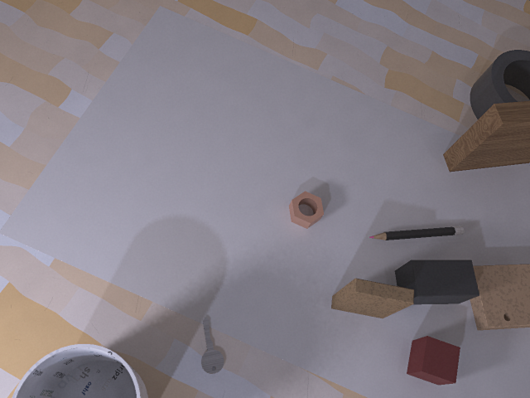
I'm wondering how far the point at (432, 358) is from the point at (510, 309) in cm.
11.3
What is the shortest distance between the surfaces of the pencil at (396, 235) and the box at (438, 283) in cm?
3.3
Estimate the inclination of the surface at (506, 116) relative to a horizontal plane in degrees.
0
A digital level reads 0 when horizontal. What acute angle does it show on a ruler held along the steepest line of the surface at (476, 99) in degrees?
90
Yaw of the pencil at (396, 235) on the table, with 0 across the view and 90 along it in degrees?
7
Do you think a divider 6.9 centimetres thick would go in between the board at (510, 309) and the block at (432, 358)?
no
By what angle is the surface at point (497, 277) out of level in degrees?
0
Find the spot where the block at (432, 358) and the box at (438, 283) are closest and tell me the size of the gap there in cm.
3.6
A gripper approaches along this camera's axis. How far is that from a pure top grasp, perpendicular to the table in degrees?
25
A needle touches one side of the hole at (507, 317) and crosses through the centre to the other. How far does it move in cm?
0.8
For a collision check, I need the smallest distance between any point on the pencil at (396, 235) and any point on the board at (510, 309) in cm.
3.9
